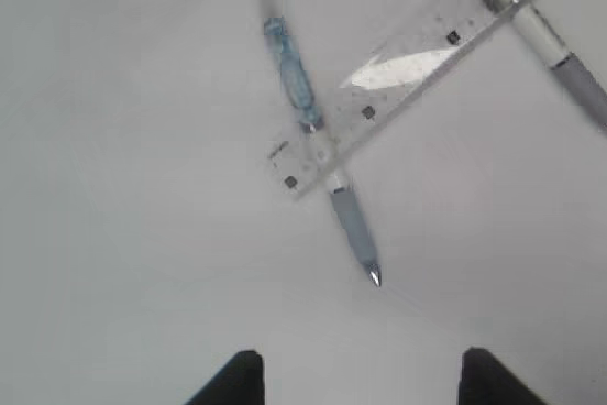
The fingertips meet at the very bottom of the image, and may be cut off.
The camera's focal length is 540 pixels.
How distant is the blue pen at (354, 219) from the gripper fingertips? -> around 158 mm
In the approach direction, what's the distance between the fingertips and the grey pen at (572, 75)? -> around 166 mm
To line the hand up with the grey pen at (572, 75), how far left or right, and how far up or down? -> 99 mm right, then 56 mm up
